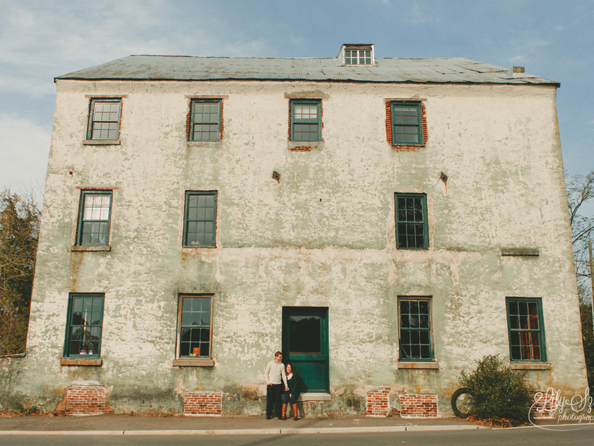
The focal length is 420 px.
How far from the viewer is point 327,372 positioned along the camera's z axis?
11.5 m

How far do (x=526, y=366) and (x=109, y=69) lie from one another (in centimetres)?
1549

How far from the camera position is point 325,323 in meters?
11.8

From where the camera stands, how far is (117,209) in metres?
12.2

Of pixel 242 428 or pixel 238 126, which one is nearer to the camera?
pixel 242 428

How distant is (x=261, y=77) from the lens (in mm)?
12991

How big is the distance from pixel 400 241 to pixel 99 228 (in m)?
8.81

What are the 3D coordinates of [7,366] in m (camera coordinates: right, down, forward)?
(-7.73, 3.83, 11.22)

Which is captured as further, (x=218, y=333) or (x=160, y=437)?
(x=218, y=333)

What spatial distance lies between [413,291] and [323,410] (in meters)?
4.09

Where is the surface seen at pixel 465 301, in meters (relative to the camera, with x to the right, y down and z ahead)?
(4.78, 2.22, 11.96)

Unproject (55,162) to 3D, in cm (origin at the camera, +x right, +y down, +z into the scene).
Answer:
(-720, -179, 1253)

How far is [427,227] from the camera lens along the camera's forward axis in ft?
40.6

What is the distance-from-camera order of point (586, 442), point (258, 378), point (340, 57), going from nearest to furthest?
point (586, 442) → point (258, 378) → point (340, 57)

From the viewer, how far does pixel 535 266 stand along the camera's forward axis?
12264mm

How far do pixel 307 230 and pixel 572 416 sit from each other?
8717mm

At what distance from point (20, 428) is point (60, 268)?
408cm

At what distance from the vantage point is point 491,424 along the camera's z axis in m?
10.4

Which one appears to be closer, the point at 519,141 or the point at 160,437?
the point at 160,437

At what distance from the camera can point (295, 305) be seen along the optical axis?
38.5 feet

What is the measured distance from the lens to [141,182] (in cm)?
1241

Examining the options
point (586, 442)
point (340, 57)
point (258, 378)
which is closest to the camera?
point (586, 442)

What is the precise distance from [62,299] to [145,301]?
230 cm
